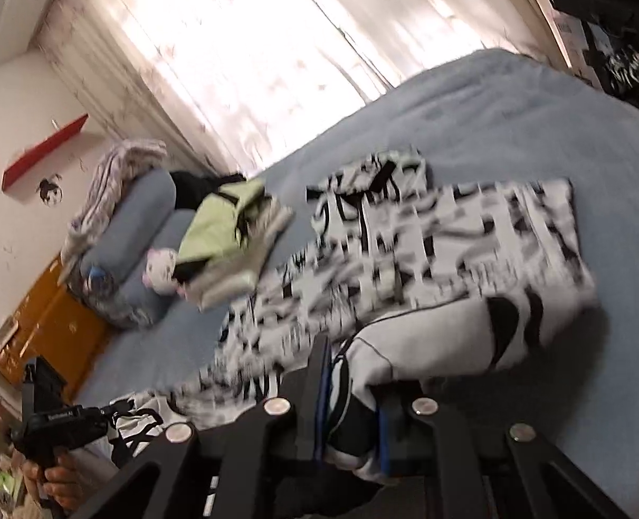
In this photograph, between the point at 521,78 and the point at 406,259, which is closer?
the point at 406,259

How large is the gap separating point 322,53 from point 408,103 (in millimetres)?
543

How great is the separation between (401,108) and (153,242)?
3.607 feet

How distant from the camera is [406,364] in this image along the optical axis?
0.290 feet

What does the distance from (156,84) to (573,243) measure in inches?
73.54

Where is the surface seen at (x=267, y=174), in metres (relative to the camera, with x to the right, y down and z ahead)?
(-0.255, -0.404, 1.507)

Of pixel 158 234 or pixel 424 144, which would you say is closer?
pixel 424 144

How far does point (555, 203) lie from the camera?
33.3 centimetres

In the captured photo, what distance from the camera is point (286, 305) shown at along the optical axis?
23.93 inches

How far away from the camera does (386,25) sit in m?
1.070

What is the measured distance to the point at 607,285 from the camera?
0.738ft

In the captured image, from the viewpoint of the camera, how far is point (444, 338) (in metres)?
0.094

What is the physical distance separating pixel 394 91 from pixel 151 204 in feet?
3.697

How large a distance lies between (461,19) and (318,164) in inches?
34.91

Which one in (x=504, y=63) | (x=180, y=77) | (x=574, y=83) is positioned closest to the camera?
(x=574, y=83)

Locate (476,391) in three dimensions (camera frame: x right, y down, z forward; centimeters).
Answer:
(14.4, 12.4, 25.9)

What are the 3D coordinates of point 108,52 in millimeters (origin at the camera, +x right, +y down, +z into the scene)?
(-1228, -1151, 1253)

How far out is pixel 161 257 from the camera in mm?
1081

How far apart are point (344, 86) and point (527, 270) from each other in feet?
4.300

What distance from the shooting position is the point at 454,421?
0.218 ft

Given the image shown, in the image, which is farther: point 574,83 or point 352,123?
point 352,123

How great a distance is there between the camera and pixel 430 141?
0.697 meters

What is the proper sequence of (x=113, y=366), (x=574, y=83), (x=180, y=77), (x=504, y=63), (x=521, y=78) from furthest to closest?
(x=180, y=77), (x=113, y=366), (x=504, y=63), (x=521, y=78), (x=574, y=83)
